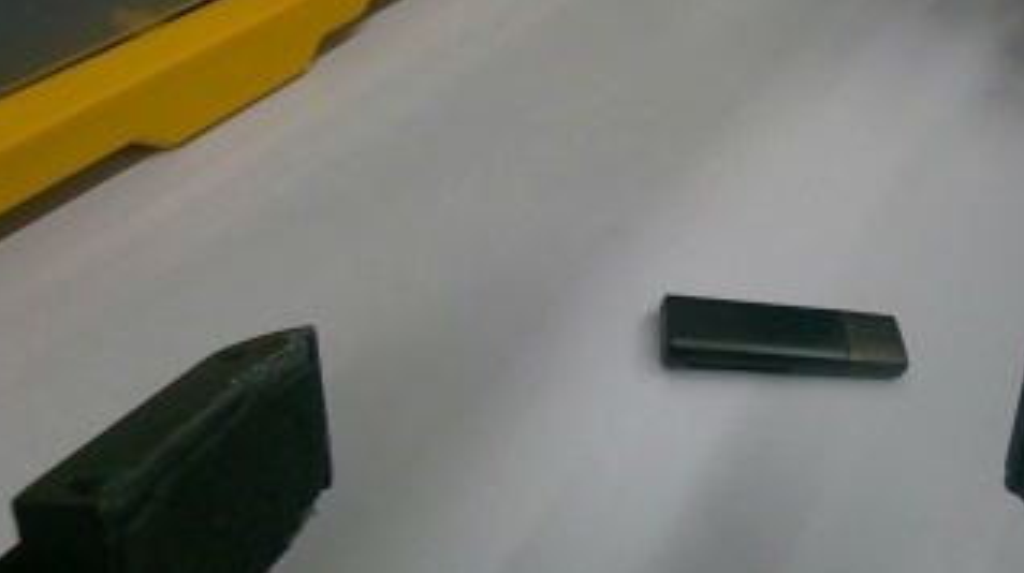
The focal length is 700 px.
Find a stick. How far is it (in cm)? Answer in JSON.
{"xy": [787, 339], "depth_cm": 17.2}
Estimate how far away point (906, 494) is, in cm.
16.2
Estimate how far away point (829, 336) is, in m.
0.174
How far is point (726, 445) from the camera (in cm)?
16.4
